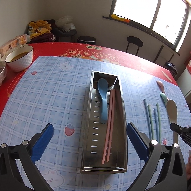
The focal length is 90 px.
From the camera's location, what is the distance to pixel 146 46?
1.087 metres

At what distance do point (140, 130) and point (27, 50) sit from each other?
22.37 inches

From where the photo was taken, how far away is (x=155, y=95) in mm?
345

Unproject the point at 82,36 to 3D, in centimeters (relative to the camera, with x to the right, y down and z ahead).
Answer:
(-15.0, -77.9, 100.1)

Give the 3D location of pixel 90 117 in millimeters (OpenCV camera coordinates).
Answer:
(-13, 58, 233)

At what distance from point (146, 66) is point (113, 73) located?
0.984ft

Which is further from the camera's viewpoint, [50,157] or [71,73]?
[71,73]

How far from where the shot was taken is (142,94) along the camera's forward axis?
0.328 metres

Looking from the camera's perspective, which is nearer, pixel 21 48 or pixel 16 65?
pixel 16 65

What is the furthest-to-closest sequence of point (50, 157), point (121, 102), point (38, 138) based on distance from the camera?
point (121, 102) > point (50, 157) > point (38, 138)

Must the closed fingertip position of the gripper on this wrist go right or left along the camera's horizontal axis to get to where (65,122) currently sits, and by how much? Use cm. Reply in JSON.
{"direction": "left", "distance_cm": 6.5}

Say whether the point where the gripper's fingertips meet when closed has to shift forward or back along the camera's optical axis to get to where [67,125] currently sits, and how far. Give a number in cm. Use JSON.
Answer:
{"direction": "forward", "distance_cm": 7.8}

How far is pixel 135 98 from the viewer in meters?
0.307

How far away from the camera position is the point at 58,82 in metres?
0.284

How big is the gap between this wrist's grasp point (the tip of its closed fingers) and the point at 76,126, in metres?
0.098

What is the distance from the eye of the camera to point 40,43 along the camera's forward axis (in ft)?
1.533

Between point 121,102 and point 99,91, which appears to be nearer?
point 121,102

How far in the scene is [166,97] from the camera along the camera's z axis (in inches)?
12.95

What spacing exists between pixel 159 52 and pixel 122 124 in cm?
158.6

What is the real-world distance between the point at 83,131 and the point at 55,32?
982 millimetres

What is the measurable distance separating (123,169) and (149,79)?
16.90 inches

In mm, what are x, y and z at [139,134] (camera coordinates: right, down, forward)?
(47, 40, 81)

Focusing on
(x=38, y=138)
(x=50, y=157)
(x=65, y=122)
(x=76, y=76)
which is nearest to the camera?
(x=38, y=138)

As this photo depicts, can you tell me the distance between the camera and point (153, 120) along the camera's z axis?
0.264m

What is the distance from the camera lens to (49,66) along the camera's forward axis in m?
0.329

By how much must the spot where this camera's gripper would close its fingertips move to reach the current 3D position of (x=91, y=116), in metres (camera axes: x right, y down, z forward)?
(-0.001, 0.018, 0.106)

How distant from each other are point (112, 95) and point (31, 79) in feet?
0.970
